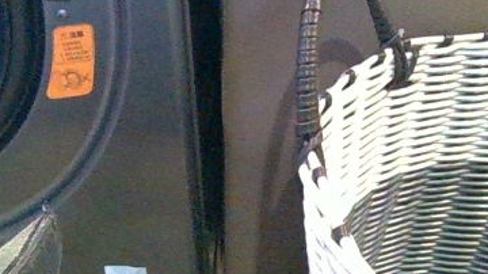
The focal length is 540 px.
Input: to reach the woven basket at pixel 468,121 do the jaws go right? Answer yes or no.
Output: Yes
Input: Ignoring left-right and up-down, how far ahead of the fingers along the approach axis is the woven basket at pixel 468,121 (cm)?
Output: Roughly 29.0 centimetres ahead of the tips.
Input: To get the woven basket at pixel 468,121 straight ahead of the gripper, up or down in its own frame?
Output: The gripper should go down.
